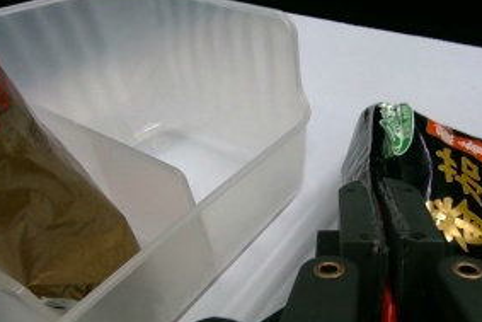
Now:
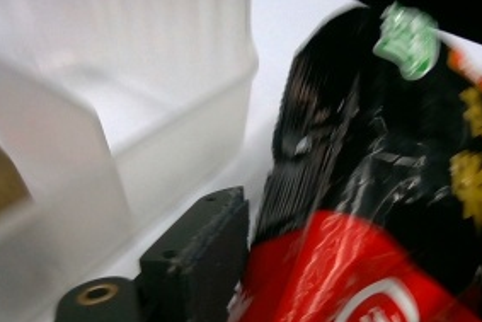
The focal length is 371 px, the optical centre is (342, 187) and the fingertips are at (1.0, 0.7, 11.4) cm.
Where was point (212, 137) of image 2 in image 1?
[276, 180]
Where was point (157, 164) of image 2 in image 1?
[233, 210]
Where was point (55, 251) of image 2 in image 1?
[159, 290]
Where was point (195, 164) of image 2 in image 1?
[263, 206]
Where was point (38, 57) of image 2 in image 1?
[133, 128]
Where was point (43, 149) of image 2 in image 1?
[143, 204]
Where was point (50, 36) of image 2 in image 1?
[141, 109]
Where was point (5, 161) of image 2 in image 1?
[120, 217]
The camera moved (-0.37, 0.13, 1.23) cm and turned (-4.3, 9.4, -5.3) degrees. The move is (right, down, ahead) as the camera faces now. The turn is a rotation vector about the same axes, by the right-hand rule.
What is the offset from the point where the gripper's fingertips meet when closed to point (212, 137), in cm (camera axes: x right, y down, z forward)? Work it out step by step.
Same point in image 1: (276, 180)
Lens distortion: small
With the camera's turn undone = (276, 180) rotated by (4.3, -9.4, 5.3) degrees = (213, 142)
Shift in y = 142 − 137 = 5 px, too small to triangulate
Estimated depth ≈ 16.3 cm
Right of the camera = (x − centre x) × depth / focal length = (212 − 342) × 16.3 / 371 = -5.7 cm
Down from the camera = (y − centre y) × depth / focal length = (137 − 187) × 16.3 / 371 = -2.2 cm
From the fingertips = (right, down, depth) − fingertips = (-5.7, -2.2, 16.3) − (1.0, 0.7, 11.4) = (-6.7, -2.9, 4.9) cm
Between the fingers? no
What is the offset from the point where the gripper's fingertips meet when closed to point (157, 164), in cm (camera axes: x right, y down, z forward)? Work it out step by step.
Same point in image 1: (233, 210)
Lens distortion: small
With the camera's turn undone = (233, 210) rotated by (4.3, -9.4, 5.3) degrees = (163, 169)
Shift in x = 163 − 157 = 6 px, too small to triangulate
Estimated depth ≈ 13.6 cm
Right of the camera = (x − centre x) × depth / focal length = (157 − 342) × 13.6 / 371 = -6.8 cm
Down from the camera = (y − centre y) × depth / focal length = (164 − 187) × 13.6 / 371 = -0.8 cm
From the fingertips = (right, down, depth) − fingertips = (-6.8, -0.8, 13.6) − (1.0, 0.7, 11.4) = (-7.8, -1.5, 2.2) cm
Between the fingers? no
